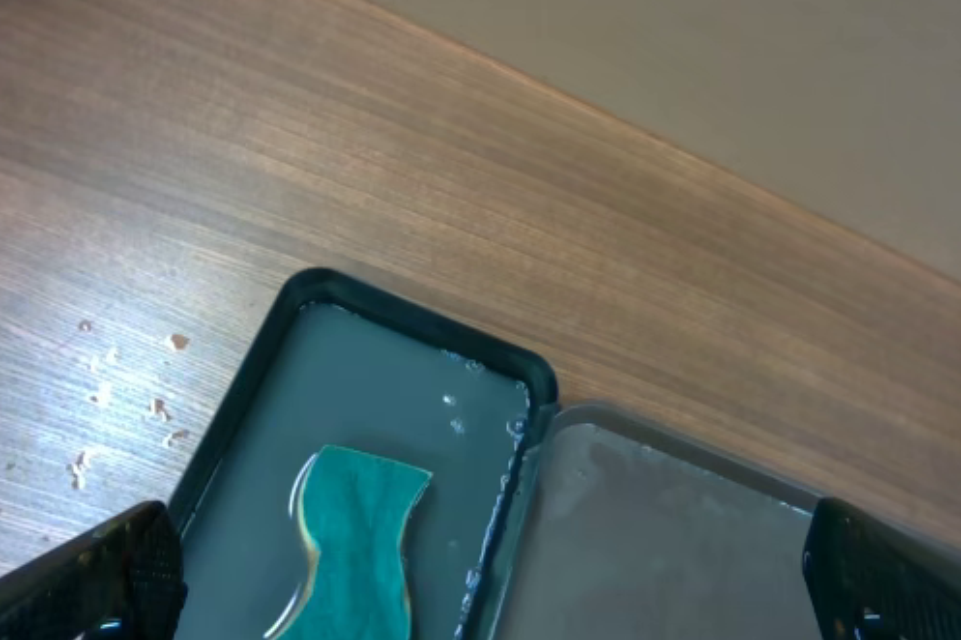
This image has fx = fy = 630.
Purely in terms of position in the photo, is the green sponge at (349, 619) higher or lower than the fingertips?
Lower
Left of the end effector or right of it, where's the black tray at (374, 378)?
Left
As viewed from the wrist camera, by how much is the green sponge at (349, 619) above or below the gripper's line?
Down: 0.226m
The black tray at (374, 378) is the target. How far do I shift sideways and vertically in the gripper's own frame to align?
Left: 0.079m / down: 0.149m
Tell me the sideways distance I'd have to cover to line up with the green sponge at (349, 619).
Left: 0.078m
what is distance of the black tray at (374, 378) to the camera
Around 0.415m
